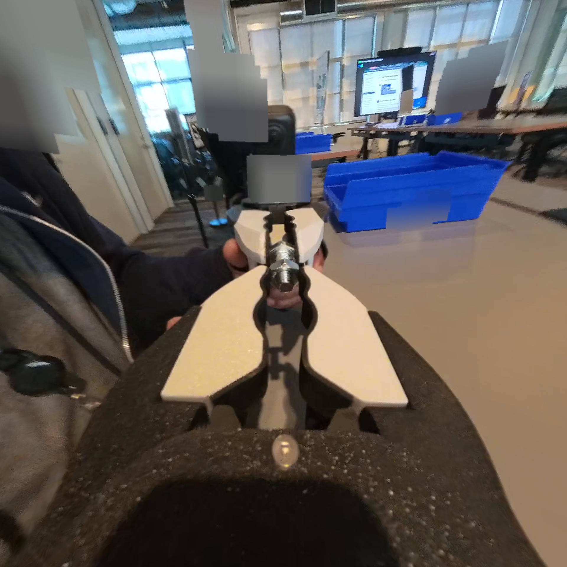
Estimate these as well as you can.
From the spot at pixel x=409, y=351, how far is the spot at pixel x=522, y=130? I need it in meters. Number only. 2.50
nearer the camera? the spot at pixel x=172, y=203 or the spot at pixel x=522, y=130 spot at pixel x=522, y=130
Range to the spot at pixel x=117, y=161? I need it in meters. Number only. 2.57
Quick check: how far is the spot at pixel x=482, y=348 from the spot at pixel x=0, y=171? I need it in meters. Number only. 0.50
Can you measure the spot at pixel x=117, y=161 to the spot at pixel x=114, y=165? I need it in meters. Number only. 0.08
Who's farther from the camera here, the spot at pixel x=0, y=171 or the spot at pixel x=114, y=165? spot at pixel x=114, y=165
I need the depth offset of the spot at pixel x=482, y=348 relative to the spot at pixel x=409, y=351, please. I need it in meters. Number only. 0.15
